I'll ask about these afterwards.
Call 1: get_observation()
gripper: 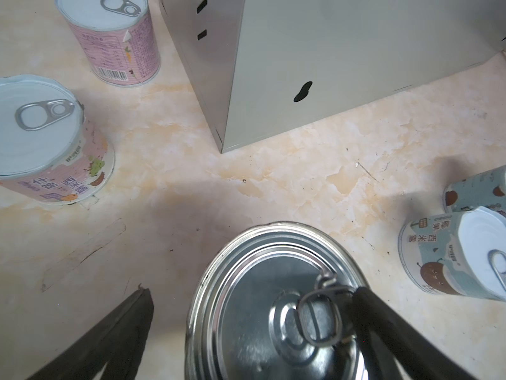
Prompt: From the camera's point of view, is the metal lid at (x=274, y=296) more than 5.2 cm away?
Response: Yes.

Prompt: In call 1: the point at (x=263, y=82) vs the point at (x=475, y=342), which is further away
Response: The point at (x=475, y=342).

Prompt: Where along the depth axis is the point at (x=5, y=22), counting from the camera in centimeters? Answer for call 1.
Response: ~22.0 cm.

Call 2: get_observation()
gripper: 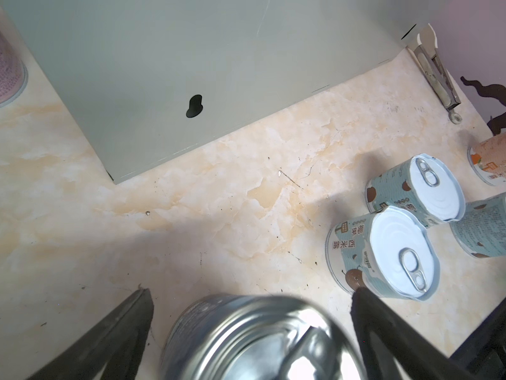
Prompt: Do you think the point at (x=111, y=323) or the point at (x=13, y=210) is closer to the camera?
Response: The point at (x=111, y=323).

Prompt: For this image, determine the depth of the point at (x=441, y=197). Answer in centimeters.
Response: ~23.1 cm.

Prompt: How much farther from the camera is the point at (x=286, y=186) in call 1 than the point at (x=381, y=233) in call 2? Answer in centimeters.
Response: 4.5 cm.

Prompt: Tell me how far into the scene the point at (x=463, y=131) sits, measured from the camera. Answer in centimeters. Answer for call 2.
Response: ~41.7 cm.

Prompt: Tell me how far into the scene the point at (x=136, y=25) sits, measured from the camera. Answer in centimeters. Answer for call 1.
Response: ~18.5 cm.

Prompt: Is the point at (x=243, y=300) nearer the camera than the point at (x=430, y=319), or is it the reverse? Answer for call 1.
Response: The point at (x=243, y=300).

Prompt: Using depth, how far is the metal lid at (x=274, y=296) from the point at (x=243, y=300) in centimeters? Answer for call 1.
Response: ~1.3 cm.

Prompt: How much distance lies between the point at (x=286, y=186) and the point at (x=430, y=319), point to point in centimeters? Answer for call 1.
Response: ~19.2 cm.

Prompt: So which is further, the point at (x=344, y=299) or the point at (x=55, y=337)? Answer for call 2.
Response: The point at (x=344, y=299).

